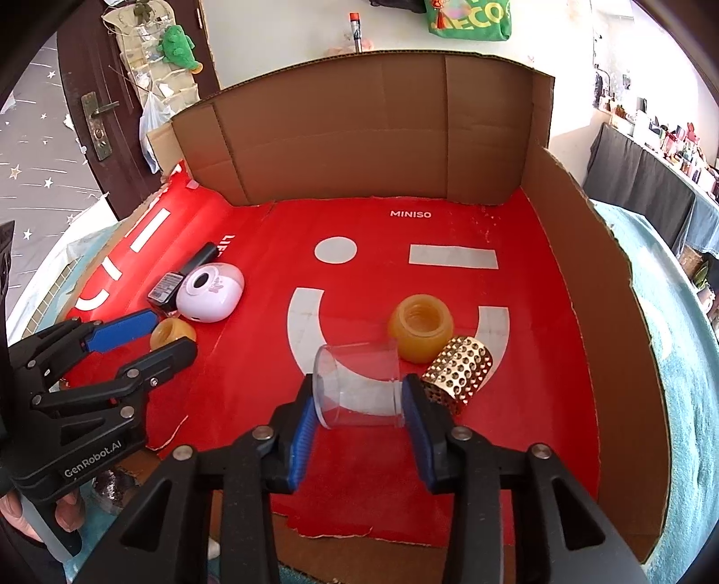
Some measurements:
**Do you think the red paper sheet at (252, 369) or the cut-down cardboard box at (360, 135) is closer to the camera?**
The nearer one is the red paper sheet.

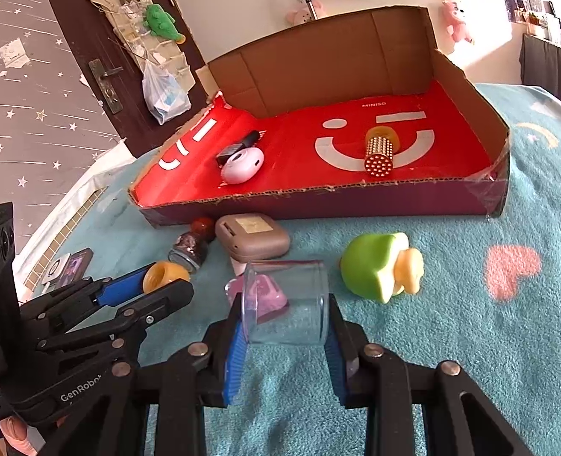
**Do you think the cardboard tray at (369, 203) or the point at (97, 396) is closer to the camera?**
The nearer one is the point at (97, 396).

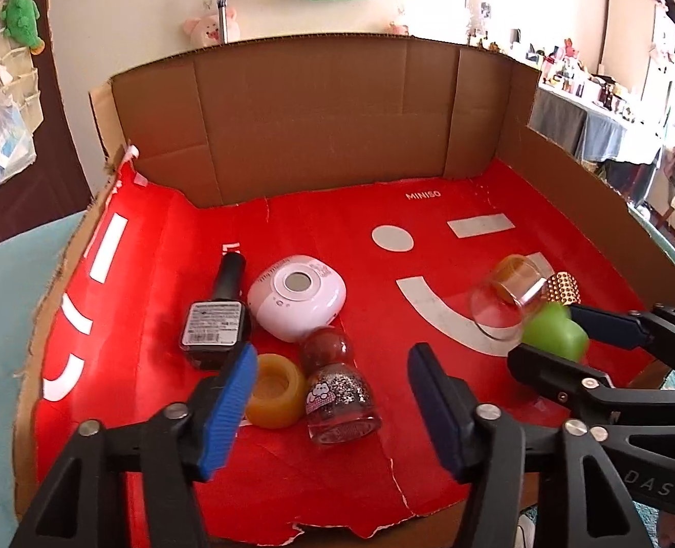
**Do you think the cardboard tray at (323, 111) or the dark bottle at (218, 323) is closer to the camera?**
The nearer one is the dark bottle.

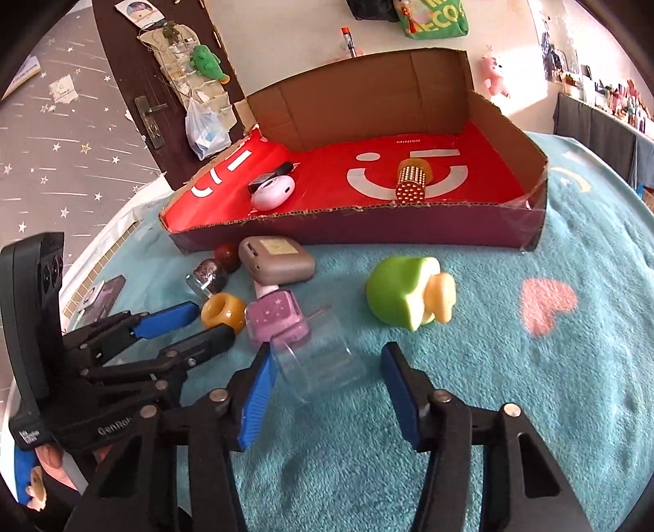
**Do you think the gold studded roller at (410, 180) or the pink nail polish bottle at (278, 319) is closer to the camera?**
The nearer one is the pink nail polish bottle.

